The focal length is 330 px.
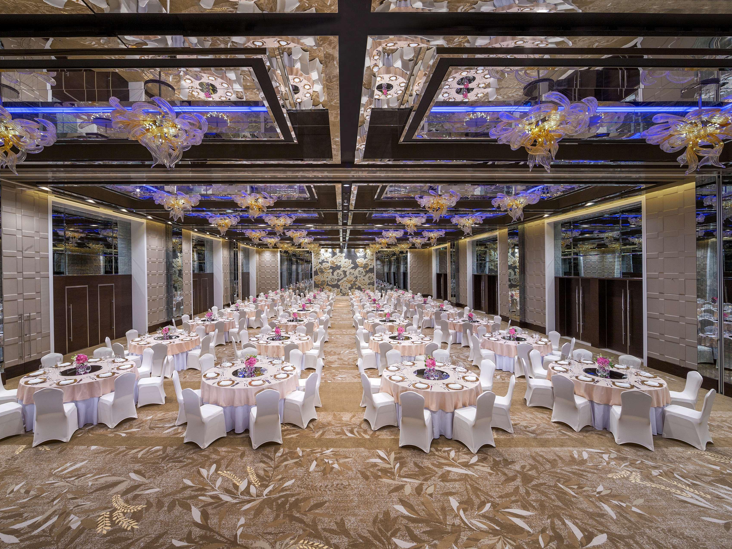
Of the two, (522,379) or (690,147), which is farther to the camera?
(522,379)

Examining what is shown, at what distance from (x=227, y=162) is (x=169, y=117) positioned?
232 cm

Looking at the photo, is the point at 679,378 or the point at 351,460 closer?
the point at 351,460

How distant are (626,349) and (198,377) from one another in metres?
12.2

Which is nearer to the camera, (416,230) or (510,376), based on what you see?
(510,376)

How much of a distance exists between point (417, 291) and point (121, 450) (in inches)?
1042

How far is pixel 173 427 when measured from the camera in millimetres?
5387

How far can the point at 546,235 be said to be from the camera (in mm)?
13464

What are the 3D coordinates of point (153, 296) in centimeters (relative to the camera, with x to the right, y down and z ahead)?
(-888, 90, 1348)

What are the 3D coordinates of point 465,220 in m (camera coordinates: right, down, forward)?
(3.32, -1.83, 11.46)

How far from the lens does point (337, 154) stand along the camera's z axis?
6.02 m

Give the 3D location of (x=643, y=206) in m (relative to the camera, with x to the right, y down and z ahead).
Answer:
(7.45, -1.84, 9.35)

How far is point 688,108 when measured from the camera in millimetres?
5603

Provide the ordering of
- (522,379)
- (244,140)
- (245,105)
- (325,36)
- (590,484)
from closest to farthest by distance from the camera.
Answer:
1. (325,36)
2. (590,484)
3. (245,105)
4. (244,140)
5. (522,379)

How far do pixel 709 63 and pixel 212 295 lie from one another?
2151 centimetres

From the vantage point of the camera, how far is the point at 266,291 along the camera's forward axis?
29477 mm

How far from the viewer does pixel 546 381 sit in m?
6.54

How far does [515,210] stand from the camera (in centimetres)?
858

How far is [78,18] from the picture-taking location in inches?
107

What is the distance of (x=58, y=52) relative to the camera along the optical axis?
10.7 ft

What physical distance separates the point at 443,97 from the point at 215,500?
5999mm

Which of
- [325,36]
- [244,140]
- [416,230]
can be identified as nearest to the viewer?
[325,36]

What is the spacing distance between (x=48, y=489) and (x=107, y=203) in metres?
8.35
